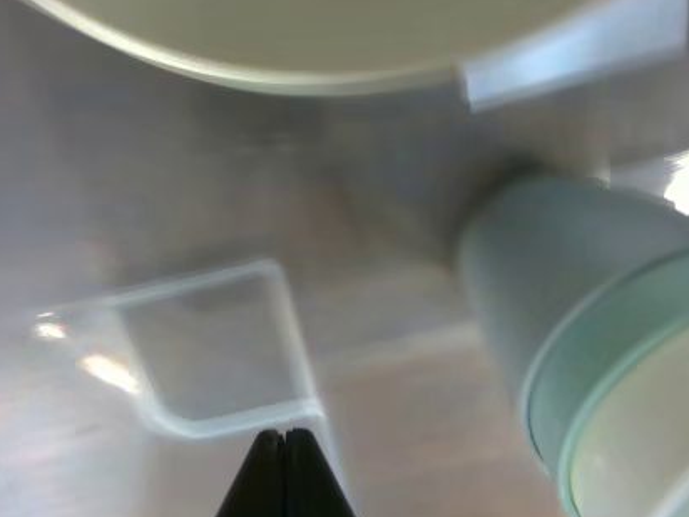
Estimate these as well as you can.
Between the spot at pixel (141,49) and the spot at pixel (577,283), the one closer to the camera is the spot at pixel (141,49).
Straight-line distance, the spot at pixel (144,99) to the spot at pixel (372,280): 10.7cm.
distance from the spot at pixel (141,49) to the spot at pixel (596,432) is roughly 11.8cm
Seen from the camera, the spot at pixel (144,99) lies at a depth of 17.6cm.
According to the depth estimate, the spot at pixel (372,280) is 21.7cm from the camera.
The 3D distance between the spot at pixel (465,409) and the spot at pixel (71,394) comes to 17.6cm.
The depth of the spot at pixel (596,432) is 10.7cm.
